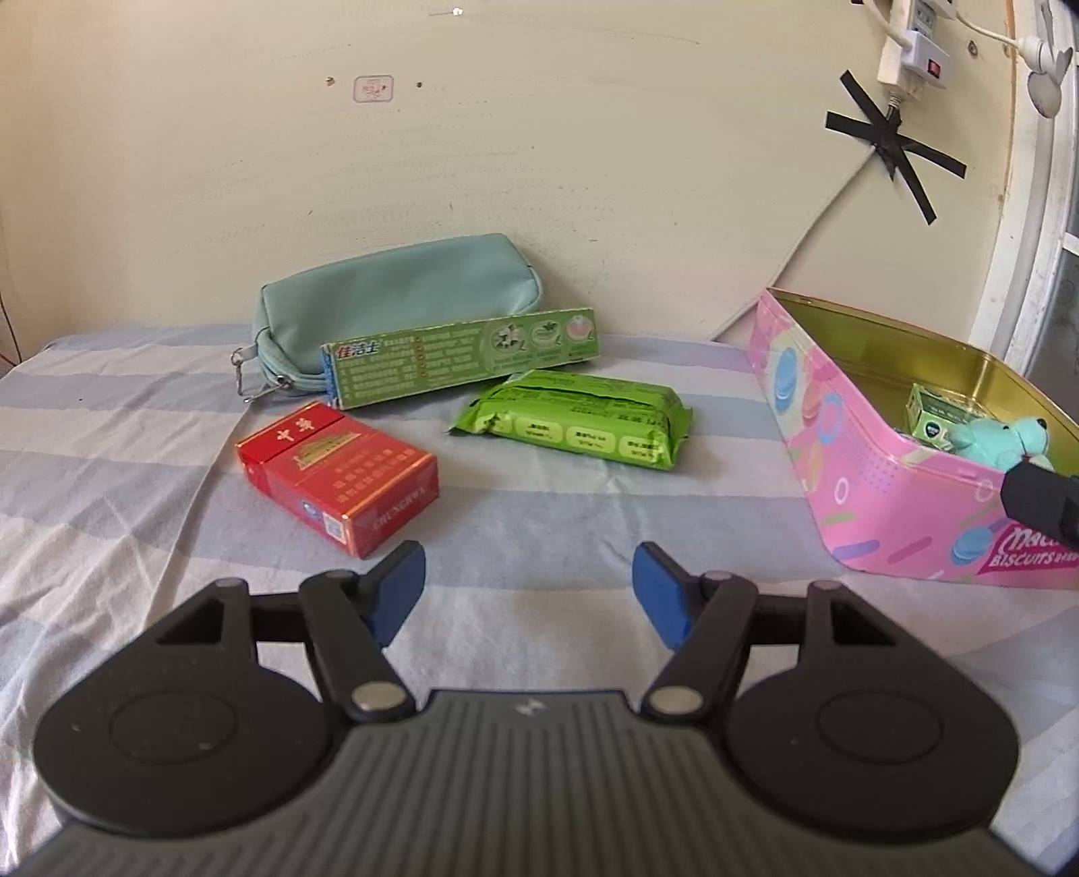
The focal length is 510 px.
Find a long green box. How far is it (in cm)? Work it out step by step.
Position in the image: (459, 355)
Edge pixels: (457, 322), (468, 383)
Size in the image = sqrt((468 - 457)^2 + (383 - 322)^2) = 62 px
Physical size ≈ 3.9 cm
Depth = focal length * physical size / size in the image = 510 * 3.9 / 62 = 32.1 cm
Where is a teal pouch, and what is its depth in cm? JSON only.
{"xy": [398, 297], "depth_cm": 35.2}
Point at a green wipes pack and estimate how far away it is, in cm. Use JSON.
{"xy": [574, 422], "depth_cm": 25.7}
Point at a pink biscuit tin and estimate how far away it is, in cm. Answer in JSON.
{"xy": [870, 486], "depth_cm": 18.7}
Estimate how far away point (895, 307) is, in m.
0.46
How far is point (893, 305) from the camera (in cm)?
45.8
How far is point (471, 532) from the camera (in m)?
0.22
